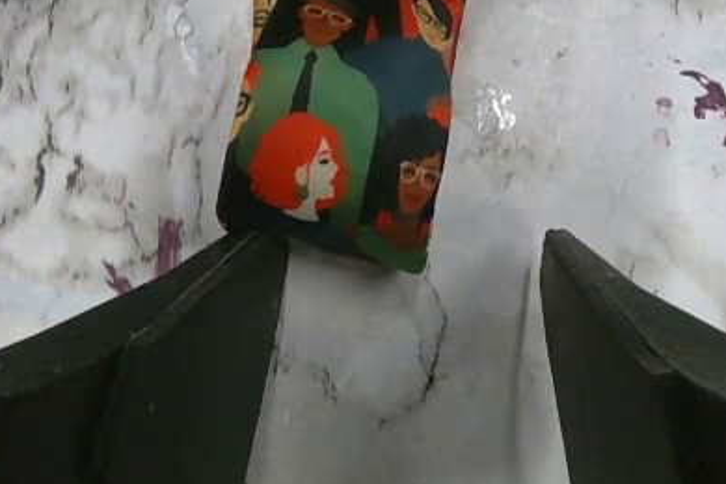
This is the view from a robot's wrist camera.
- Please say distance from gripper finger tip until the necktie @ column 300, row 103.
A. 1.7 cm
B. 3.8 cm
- B
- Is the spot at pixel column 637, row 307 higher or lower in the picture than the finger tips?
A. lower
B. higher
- A
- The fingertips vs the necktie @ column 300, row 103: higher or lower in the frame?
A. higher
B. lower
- B
